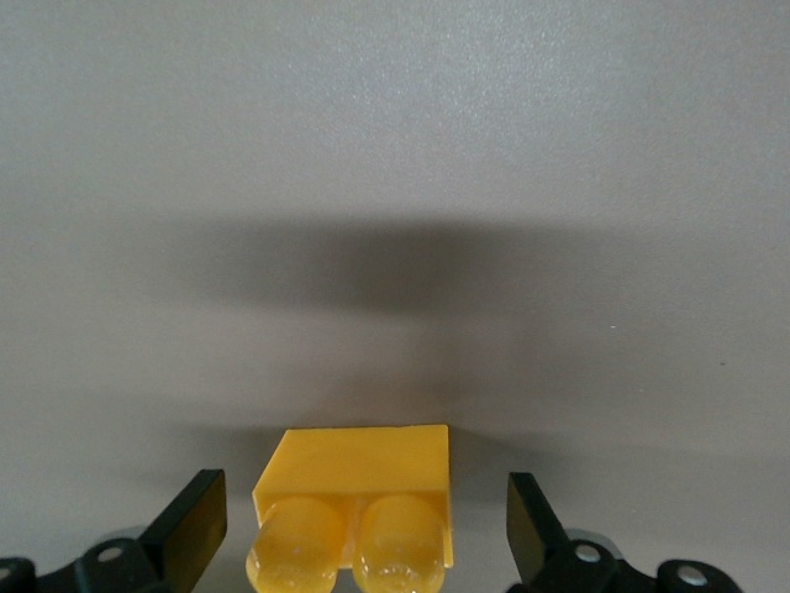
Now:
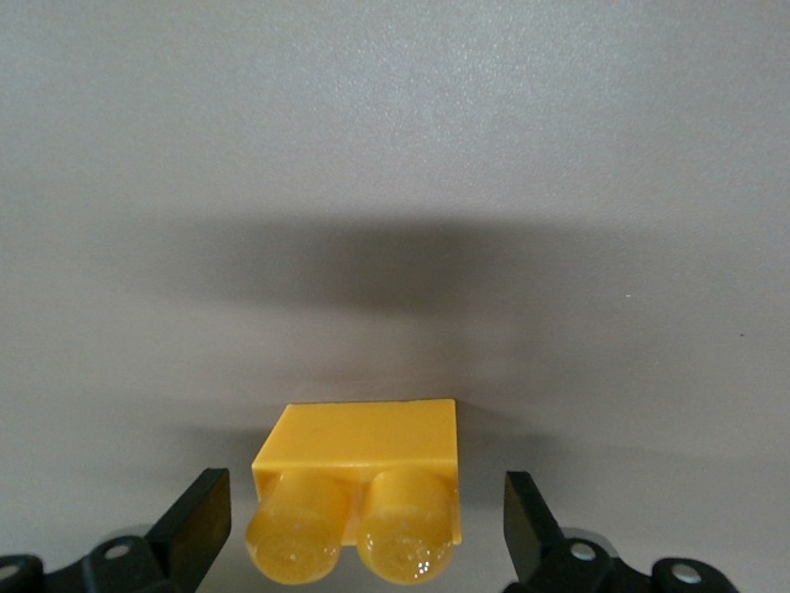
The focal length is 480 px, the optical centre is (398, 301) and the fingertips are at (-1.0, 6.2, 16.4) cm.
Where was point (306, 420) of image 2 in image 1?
[305, 446]
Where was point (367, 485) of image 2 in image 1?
[363, 510]
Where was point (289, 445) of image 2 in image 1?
[288, 471]
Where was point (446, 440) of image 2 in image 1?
[438, 467]
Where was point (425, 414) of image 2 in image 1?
[418, 441]
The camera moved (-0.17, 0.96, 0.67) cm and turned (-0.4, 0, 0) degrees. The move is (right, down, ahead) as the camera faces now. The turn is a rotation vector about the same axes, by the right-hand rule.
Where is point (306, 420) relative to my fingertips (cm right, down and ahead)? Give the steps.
Match in image 1: (305, 446)
Lens distortion: small
Corrected for the turn = (305, 446) rotated by (0.4, 0, 0) degrees = (305, 442)
Shift in y = 442 - 420 = 22 px
Pixels from centre = 442 - 301 = 141 px
Depth = (focal length * move down - pixels from centre * move ahead) / shift = (480 * 0.96 - 141 * 0.67) / 22 = (460.8 - 94.47) / 22 = 366.33 / 22 = 16.7 cm
Right of the camera = (x - centre x) * depth / focal length = (306 - 398) * 16.7 / 480 = -3.2 cm
Down from the camera = (y - centre y) * depth / focal length = (420 - 301) * 16.7 / 480 = 4.1 cm
From the fingertips = (right, down, depth) - fingertips = (-3.2, 4.1, 16.7) - (-1.0, 6.2, 16.4) = (-2.2, -2.1, 0.3) cm
If I closed now, would that point be between the fingertips? no
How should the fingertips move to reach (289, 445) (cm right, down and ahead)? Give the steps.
Match in image 1: (288, 471)
Lens distortion: small
Corrected for the turn = (288, 471) rotated by (0.4, 0, 0) degrees = (288, 467)
Shift in y = 467 - 445 = 22 px
Pixels from centre = 467 - 301 = 166 px
Depth = (focal length * move down - pixels from centre * move ahead) / shift = (480 * 0.96 - 166 * 0.67) / 22 = (460.8 - 111.22) / 22 = 349.58 / 22 = 15.9 cm
Right of the camera = (x - centre x) * depth / focal length = (289 - 398) * 15.9 / 480 = -3.6 cm
Down from the camera = (y - centre y) * depth / focal length = (445 - 301) * 15.9 / 480 = 4.8 cm
From the fingertips = (right, down, depth) - fingertips = (-3.6, 4.8, 15.9) - (-1.0, 6.2, 16.4) = (-2.6, -1.4, -0.5) cm
If I closed now, would that point be between the fingertips? maybe
